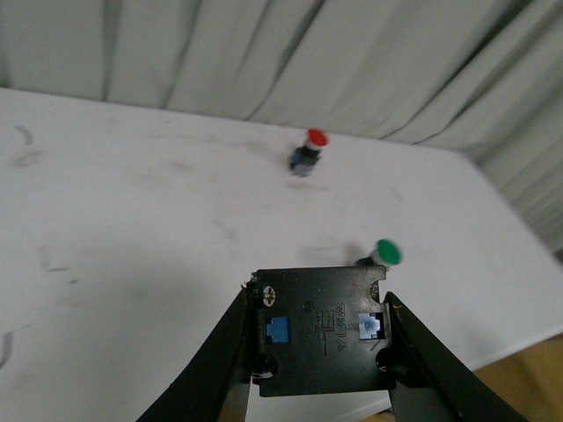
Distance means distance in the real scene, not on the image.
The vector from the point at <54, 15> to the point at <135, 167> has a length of eighteen centimetres.
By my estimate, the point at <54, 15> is thirty-eight centimetres from the camera.
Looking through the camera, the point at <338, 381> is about eight centimetres away.
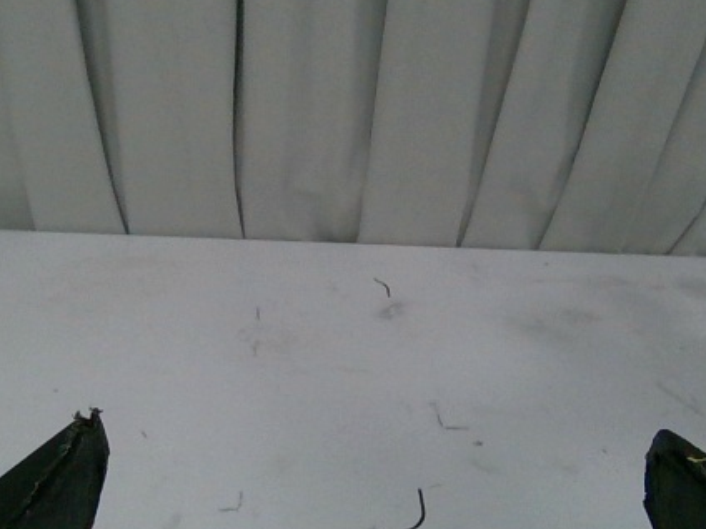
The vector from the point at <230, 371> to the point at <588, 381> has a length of twenty-eight centimetres.
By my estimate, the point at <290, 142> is sixty-three centimetres from the camera.
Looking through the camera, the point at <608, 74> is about fifty-nine centimetres away.
